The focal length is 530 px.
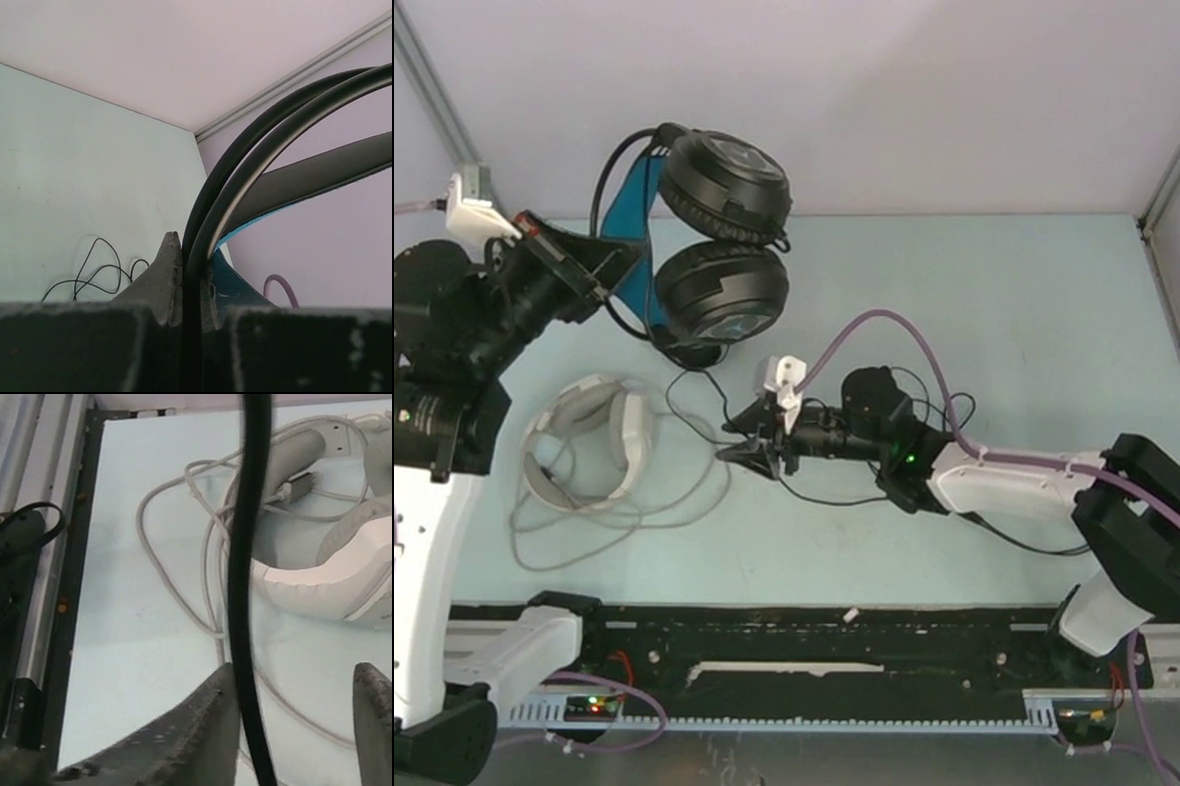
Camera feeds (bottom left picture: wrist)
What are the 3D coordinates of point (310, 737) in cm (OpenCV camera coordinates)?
(7.2, 9.3, 32.4)

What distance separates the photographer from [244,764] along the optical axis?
321 mm

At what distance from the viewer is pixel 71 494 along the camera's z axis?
1.644 feet

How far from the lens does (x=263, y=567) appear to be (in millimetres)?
345

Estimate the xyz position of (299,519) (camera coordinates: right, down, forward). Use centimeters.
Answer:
(8.7, -5.9, 43.7)

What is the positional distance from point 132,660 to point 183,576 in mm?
79

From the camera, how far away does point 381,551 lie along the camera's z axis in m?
0.294

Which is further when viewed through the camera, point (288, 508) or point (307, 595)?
point (288, 508)

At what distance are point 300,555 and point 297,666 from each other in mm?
101

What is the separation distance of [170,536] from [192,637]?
0.102 metres

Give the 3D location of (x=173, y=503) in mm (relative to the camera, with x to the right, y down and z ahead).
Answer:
(-17, -75, 473)

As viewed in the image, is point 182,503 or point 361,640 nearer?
point 361,640

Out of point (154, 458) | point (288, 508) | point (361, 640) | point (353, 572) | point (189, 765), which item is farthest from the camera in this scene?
point (154, 458)

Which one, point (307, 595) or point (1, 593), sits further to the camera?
point (1, 593)

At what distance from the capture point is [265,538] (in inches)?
16.90

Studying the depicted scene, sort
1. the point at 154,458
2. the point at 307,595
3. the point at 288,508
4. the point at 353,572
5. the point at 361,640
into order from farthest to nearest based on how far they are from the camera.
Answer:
the point at 154,458, the point at 288,508, the point at 361,640, the point at 307,595, the point at 353,572

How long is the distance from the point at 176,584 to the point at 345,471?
18.6cm

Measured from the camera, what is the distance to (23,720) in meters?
0.363

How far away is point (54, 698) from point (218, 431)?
0.297 m

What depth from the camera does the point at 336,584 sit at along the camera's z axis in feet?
1.031

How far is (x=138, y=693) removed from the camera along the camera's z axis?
36.4 cm

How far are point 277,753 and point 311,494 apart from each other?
0.234 metres

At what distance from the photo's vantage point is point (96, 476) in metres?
0.511
